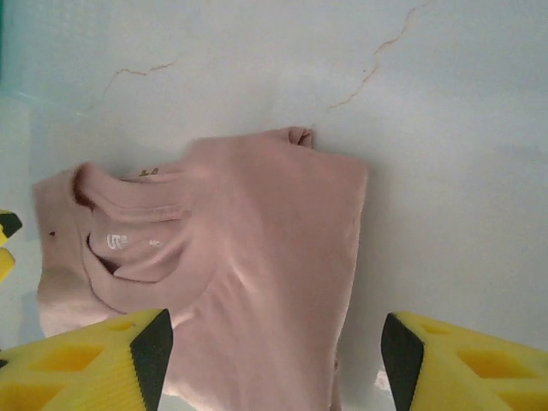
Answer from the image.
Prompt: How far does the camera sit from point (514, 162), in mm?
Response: Approximately 138 mm.

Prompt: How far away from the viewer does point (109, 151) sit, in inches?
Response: Approximately 11.5 in.

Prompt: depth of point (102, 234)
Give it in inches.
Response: Approximately 9.2 in.

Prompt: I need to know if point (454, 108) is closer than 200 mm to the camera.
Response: Yep.

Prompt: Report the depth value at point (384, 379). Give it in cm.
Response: Approximately 17.4 cm.

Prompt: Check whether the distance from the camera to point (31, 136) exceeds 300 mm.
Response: Yep.

